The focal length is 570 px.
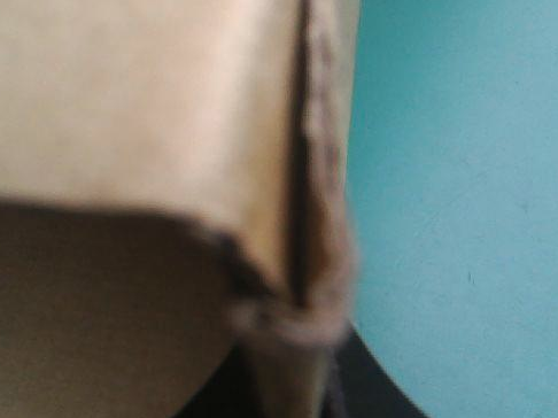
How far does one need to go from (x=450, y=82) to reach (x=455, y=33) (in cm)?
2.7

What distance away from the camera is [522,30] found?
0.834 feet

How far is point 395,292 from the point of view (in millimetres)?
216

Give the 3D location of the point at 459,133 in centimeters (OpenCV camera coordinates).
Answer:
(7.7, -3.2, 23.8)

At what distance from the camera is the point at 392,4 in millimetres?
271

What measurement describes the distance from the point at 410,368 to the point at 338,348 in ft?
0.388

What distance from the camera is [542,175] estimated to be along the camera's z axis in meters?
0.226

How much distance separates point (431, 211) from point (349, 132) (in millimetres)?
50

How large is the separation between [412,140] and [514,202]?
0.048 meters

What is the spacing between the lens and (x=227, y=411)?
3.10 inches

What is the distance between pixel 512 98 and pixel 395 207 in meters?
0.072

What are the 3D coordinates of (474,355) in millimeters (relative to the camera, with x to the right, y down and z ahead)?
(70, 52, 205)

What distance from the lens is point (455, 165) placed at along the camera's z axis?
0.233m

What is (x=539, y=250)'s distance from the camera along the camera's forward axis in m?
0.216

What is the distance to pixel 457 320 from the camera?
0.689ft

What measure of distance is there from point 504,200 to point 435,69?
0.068 meters

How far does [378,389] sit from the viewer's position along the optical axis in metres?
0.085

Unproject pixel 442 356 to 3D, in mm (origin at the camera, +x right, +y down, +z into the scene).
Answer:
(59, 53, 206)
